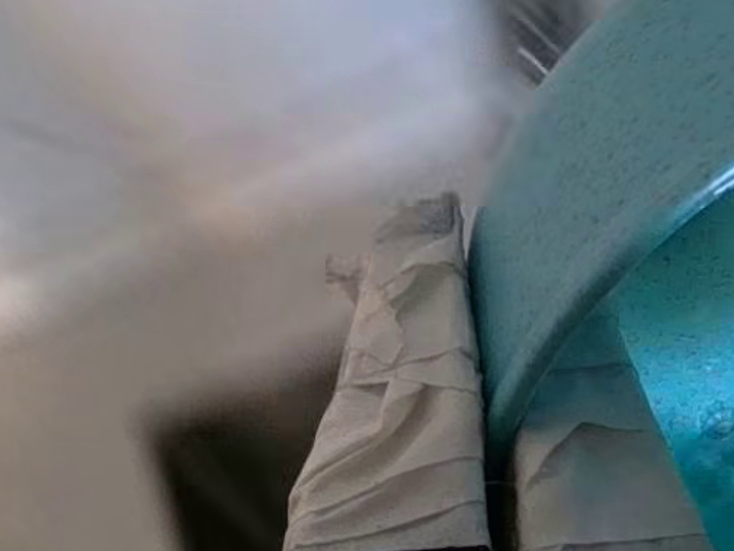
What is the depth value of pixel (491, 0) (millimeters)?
516 mm.
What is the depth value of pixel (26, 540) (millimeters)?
461 mm.
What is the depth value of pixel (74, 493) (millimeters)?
472 mm.
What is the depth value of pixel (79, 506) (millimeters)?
467 mm.
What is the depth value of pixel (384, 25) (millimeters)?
508 mm.
